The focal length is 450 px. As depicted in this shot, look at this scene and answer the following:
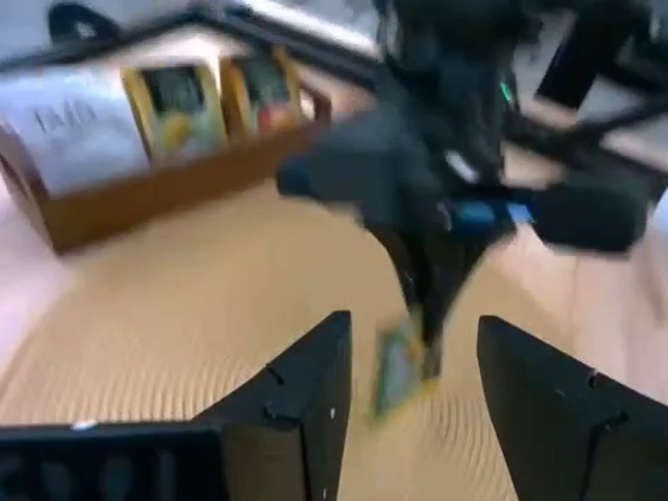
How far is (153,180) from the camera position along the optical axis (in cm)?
33.0

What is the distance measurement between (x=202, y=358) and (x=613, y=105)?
835 mm

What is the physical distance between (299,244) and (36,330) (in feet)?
0.572

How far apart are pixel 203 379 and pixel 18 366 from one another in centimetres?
9.6

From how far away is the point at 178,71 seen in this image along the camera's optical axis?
0.364 meters

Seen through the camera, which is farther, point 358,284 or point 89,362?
point 358,284

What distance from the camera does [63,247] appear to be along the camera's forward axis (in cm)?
31.3

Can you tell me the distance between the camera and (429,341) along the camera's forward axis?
9.65 inches

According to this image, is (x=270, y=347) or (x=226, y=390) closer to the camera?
(x=226, y=390)

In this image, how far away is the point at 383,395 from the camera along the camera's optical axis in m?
0.264

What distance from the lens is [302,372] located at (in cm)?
7.5

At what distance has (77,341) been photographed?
0.274 m

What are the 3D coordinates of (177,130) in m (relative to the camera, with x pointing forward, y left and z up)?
(0.357, 0.118, 0.092)

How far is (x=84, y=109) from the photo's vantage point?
30.7 cm

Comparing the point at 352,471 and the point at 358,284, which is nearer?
the point at 352,471

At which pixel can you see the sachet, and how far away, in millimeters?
(397, 365), 254 millimeters

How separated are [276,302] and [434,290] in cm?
12.6

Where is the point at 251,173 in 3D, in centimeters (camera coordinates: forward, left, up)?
(38.7, 6.8, 6.5)
